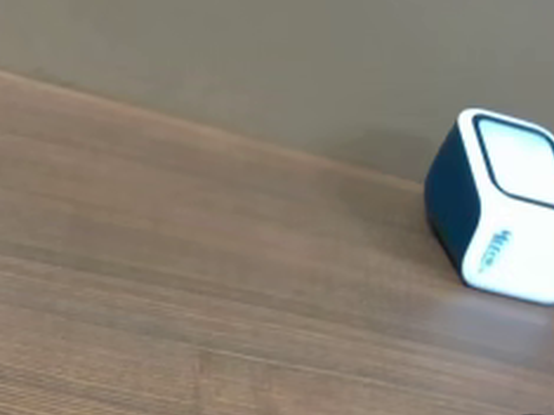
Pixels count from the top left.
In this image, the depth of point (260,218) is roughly 54.1 cm.
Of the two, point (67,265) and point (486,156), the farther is point (486,156).
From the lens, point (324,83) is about 64.0 cm away.
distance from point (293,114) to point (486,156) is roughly 15.9 cm
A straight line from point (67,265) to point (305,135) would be 29.9 cm long.
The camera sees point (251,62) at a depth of 62.2 cm.
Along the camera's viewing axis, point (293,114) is 65.1 cm out.
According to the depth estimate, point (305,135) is 66.3 cm from the camera.
